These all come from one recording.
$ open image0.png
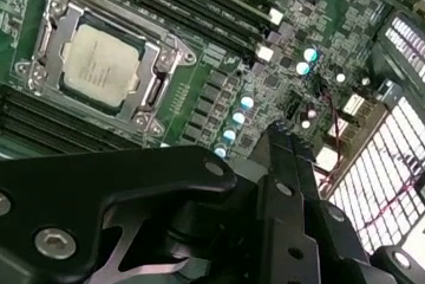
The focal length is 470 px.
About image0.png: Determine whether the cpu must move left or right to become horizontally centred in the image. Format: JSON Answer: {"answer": "right"}
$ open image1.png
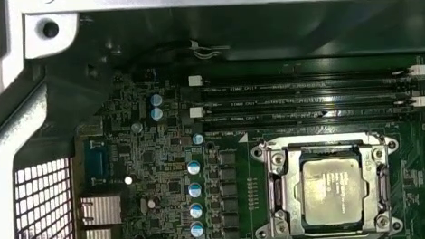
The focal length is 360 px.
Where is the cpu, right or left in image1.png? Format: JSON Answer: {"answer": "right"}
